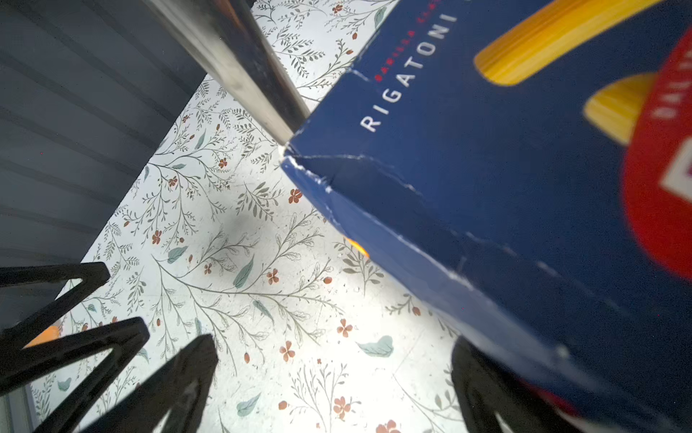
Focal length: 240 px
[request] how far do the fingers have to go forward to get to the leg near <231, 56>
Tell me briefly.
[reply] 47 millimeters forward.
[request] From the jaws, how far left or right is the leg near <231, 56>? Tell me briefly.
[reply] 38 millimeters left to line up with the leg near <231, 56>.
[request] Is the blue rigatoni box near <487, 188> right of the gripper or left of it? Tell me briefly.
[reply] I'm going with right.
[request] The blue rigatoni box near <487, 188> — depth? Tell me briefly.
[reply] That's 64 millimeters.
